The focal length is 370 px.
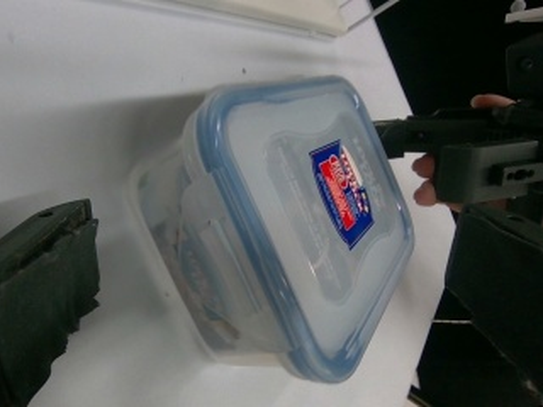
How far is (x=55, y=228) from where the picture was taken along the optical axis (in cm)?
7.1

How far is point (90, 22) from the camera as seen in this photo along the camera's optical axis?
0.425 feet

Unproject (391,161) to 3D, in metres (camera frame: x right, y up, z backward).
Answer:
(0.114, 0.040, -0.366)

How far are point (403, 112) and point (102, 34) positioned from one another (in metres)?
0.391

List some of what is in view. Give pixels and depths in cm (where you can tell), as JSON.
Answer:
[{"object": "side latch", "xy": [206, 246]}, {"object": "container", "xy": [285, 229], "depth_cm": 10.5}]

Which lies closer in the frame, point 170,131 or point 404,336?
point 170,131

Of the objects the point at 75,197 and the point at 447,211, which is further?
the point at 447,211

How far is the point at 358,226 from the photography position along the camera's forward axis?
0.464ft

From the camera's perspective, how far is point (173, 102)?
0.503ft

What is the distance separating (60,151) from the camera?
107mm

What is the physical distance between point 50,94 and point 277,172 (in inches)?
2.99

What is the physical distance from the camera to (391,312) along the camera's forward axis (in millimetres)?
269

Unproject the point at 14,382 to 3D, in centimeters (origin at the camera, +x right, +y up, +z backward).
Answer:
(-4.3, -3.0, -5.7)

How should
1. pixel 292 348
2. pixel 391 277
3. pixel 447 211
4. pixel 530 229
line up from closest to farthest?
pixel 530 229 → pixel 292 348 → pixel 391 277 → pixel 447 211

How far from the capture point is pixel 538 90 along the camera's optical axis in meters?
0.225

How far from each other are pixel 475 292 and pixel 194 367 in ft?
0.295

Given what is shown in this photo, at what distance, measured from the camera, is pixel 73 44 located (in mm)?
121

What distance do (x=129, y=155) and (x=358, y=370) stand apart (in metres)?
0.171
